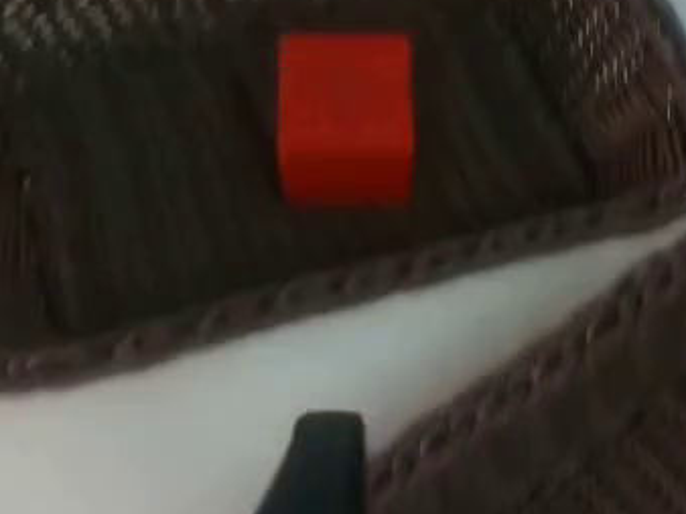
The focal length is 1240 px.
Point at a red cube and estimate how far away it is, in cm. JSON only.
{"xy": [346, 116], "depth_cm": 45.2}
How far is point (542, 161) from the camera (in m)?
0.503
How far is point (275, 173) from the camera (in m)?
0.503
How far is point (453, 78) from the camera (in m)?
0.523
